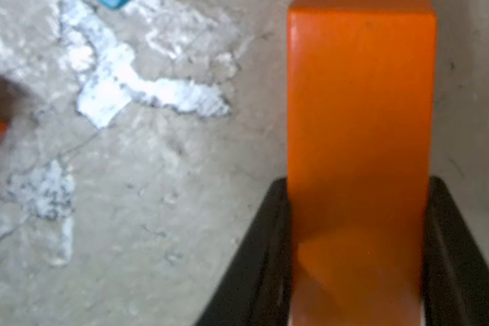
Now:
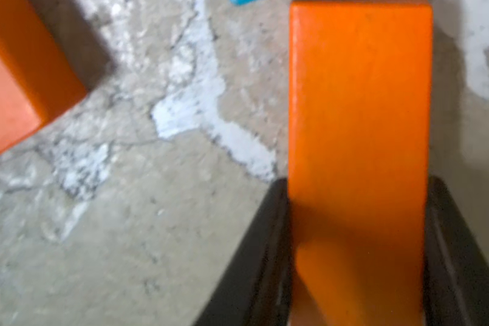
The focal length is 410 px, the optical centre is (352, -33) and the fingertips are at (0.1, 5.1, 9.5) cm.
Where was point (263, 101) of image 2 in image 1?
[177, 44]
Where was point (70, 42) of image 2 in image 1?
out of view
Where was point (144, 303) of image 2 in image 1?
[175, 274]
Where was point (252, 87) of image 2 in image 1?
[159, 36]
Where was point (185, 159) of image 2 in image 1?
[136, 134]
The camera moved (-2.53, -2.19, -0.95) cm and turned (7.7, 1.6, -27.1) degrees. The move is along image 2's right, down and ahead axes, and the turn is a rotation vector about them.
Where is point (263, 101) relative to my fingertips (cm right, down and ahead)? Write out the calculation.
Match in image 1: (177, 44)
Lens distortion: small
Without the rotation = (177, 44) rotated by (-7.7, -1.6, 27.1) degrees = (130, 7)
Disparity in x = 130 − 263 = -133 px
Pixels from centre = 130 − 352 = -222 px
Depth = (focal length × move right − pixels from centre × move ahead) / disparity = (410 × (-2.53) − (-222) × (-0.95)) / (-133) = (-1037.3 − 210.9) / (-133) = -1248.2 / (-133) = 9.4 cm
Right of the camera ≈ -2.0 cm
Down from the camera ≈ 2.9 cm
From the fingertips = (right, down, depth) − fingertips = (-2.0, 2.9, 9.4) − (0.1, 5.1, 9.5) = (-2.1, -2.2, -0.1) cm
Between the fingers? no
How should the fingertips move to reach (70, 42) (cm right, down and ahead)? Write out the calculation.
Match in image 1: out of view, so can't triangulate
Depth ≈ 9.2 cm
Right of the camera = (x − centre x) × depth / focal length = (70 − 352) × 9.2 / 410 = -6.3 cm
Down from the camera = (y − centre y) × depth / focal length = (42 − (-33)) × 9.2 / 410 = 1.7 cm
From the fingertips = (right, down, depth) − fingertips = (-6.3, 1.7, 9.2) − (0.1, 5.1, 9.5) = (-6.4, -3.4, -0.3) cm
Between the fingers? no
